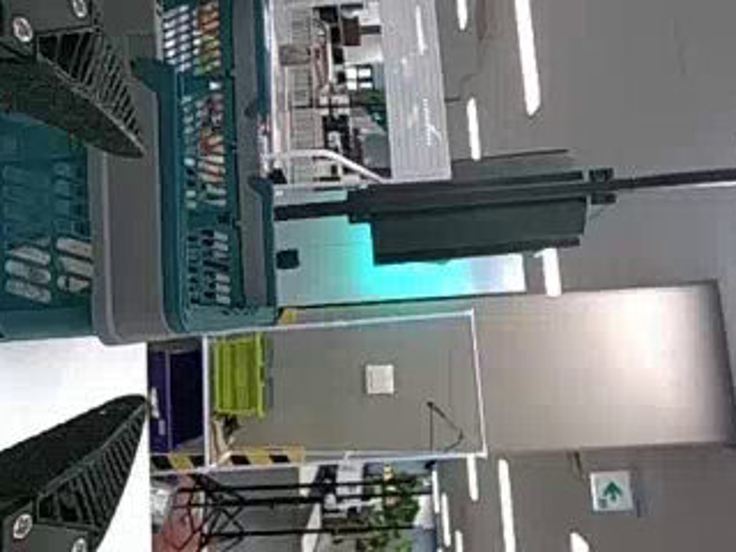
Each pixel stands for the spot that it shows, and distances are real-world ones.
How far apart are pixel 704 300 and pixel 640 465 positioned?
119.4cm

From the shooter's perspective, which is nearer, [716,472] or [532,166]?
[532,166]

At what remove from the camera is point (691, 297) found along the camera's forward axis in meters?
2.305

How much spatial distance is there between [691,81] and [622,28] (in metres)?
0.819

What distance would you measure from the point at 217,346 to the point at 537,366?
140.4 cm

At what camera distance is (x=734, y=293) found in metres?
2.208

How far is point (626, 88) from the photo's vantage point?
2.986 metres

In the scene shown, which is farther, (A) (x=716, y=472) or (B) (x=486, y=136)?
(B) (x=486, y=136)

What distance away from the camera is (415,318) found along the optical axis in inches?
84.73

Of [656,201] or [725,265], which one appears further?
[656,201]

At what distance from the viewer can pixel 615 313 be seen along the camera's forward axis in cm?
229.9

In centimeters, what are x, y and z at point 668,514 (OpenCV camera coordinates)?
(157.6, 125.6, 270.5)

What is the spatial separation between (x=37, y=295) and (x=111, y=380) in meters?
0.368

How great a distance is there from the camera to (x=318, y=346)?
233.2 centimetres

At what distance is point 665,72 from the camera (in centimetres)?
261.5

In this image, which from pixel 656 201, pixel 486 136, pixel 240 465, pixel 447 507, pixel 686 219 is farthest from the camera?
pixel 486 136

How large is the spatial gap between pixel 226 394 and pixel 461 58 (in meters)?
6.495

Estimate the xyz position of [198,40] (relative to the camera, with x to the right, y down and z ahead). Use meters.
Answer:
(-0.217, -0.302, 0.623)

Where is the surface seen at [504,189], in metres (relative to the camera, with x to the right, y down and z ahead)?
(0.428, -0.272, 1.600)

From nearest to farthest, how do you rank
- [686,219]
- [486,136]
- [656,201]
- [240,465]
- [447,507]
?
[240,465] → [686,219] → [656,201] → [447,507] → [486,136]

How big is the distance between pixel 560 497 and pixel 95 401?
13.990 feet

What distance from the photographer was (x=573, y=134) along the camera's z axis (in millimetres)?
3725

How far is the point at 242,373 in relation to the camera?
78.90 inches
